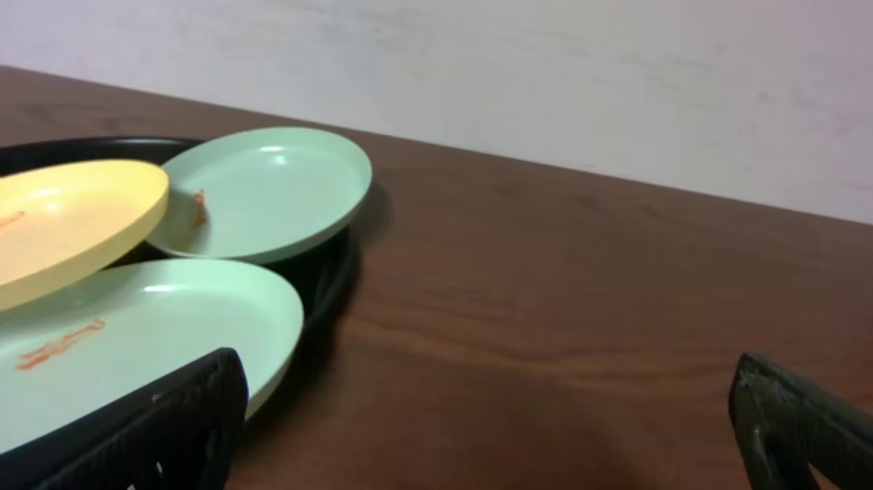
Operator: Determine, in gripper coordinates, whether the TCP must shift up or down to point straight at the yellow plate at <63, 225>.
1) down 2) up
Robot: 1
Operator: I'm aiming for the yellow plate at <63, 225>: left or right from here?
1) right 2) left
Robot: 2
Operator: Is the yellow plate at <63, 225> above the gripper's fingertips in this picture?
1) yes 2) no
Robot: 1
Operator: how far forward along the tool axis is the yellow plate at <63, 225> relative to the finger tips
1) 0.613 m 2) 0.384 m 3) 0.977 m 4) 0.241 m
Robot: 4
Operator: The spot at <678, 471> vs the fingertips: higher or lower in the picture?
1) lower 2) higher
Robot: 1
